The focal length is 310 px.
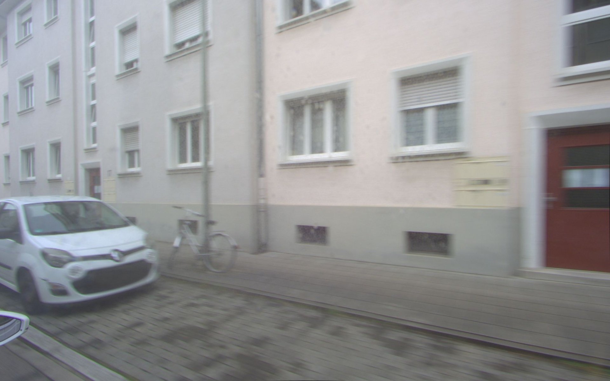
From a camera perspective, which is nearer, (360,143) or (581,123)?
(581,123)

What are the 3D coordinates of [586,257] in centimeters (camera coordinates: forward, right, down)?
(470, 423, 88)

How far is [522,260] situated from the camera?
494 cm

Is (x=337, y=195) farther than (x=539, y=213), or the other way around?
(x=337, y=195)

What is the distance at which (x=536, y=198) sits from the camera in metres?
4.88

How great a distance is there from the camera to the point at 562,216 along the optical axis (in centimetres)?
485

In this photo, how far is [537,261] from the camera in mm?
4860

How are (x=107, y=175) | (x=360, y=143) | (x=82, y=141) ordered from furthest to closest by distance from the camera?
1. (x=82, y=141)
2. (x=107, y=175)
3. (x=360, y=143)

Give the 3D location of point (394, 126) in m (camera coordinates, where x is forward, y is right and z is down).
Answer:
(5.88, 1.69, -1.27)

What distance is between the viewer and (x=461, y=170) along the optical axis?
532 cm

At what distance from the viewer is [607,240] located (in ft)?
15.0

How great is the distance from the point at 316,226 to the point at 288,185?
1135 millimetres

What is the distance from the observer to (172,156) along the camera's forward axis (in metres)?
8.93

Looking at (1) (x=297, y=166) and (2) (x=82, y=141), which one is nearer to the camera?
(1) (x=297, y=166)

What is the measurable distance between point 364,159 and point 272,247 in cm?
295

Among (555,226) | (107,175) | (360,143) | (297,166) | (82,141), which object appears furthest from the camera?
(82,141)

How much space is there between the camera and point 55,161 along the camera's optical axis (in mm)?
13233

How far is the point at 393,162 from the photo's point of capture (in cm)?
591

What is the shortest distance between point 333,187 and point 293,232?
4.50 ft

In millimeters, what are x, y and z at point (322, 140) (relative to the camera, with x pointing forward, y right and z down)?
(7258, 395, -1253)

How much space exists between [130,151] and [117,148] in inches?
16.2

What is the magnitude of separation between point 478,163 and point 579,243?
5.99 ft

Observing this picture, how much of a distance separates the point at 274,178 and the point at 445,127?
3.81 metres
